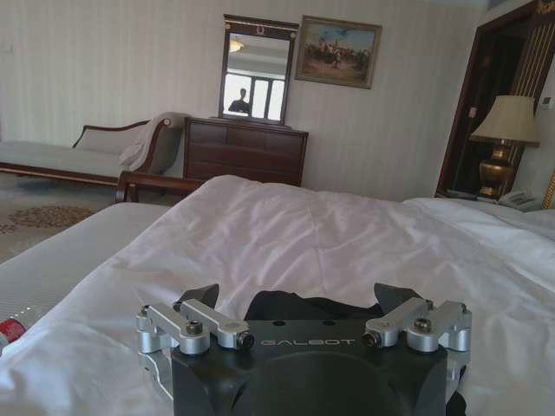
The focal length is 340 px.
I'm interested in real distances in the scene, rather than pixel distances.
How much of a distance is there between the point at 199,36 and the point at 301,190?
2.473 metres

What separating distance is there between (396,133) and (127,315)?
3566 mm

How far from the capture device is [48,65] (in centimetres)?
341.5

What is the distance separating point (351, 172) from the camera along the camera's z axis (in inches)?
146.12

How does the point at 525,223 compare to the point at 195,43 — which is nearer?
the point at 525,223

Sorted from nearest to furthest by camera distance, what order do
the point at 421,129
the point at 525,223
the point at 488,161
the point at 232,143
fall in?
the point at 525,223
the point at 488,161
the point at 232,143
the point at 421,129

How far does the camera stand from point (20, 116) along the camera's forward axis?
11.629 ft

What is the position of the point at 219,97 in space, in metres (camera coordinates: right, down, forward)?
(-0.594, -1.171, 3.458)

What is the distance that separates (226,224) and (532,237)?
0.975m

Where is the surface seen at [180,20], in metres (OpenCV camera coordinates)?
(-0.953, -1.882, 3.312)

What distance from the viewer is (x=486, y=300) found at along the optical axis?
0.789 metres

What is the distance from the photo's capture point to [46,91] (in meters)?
3.479

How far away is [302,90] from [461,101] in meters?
1.606

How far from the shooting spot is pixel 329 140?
11.896 ft

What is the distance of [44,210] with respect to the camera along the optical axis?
2739mm

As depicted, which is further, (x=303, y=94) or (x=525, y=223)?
(x=303, y=94)

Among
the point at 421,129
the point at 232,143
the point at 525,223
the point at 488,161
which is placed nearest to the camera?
the point at 525,223

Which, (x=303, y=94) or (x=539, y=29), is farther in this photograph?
(x=303, y=94)

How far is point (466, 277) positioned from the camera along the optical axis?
0.888 metres

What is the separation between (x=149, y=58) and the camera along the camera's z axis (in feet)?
11.171

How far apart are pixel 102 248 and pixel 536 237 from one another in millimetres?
1431

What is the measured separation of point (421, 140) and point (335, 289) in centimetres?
334.3

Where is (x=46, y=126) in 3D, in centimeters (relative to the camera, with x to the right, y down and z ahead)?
(-244.3, -91.6, 357.0)
